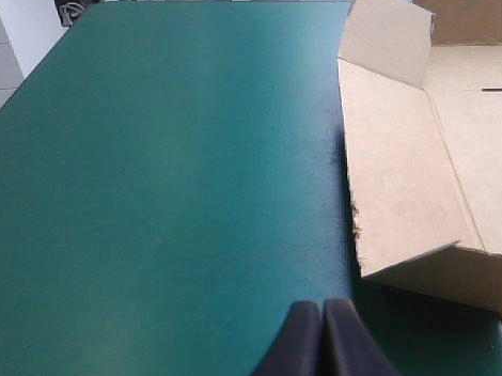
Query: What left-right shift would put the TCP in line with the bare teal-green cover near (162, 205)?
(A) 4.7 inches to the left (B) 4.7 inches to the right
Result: A
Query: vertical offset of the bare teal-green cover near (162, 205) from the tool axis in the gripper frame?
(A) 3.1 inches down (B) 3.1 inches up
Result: A
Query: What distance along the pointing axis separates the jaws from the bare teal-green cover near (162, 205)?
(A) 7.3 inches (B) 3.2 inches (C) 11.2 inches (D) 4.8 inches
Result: C
